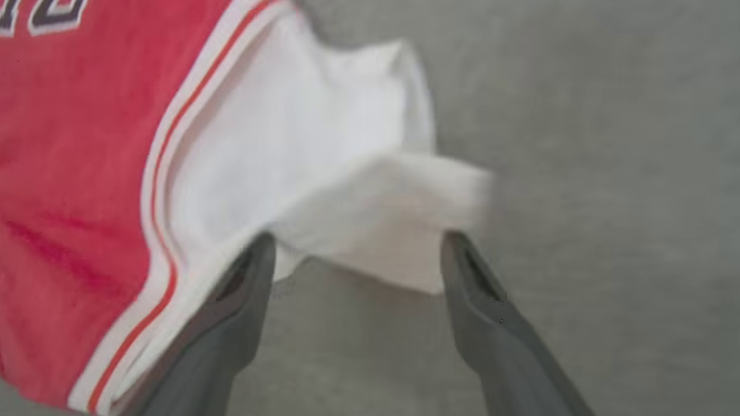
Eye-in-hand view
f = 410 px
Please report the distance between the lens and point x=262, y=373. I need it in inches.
About 6.0 inches from the camera.
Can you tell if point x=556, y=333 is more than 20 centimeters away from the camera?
no
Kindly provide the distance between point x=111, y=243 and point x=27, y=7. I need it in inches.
About 4.3 inches, straight-line.
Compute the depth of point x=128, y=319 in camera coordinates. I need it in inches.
The depth is 5.7 inches.
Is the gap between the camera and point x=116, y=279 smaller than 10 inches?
yes
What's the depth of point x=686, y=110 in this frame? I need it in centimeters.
Its depth is about 12.6 centimeters.
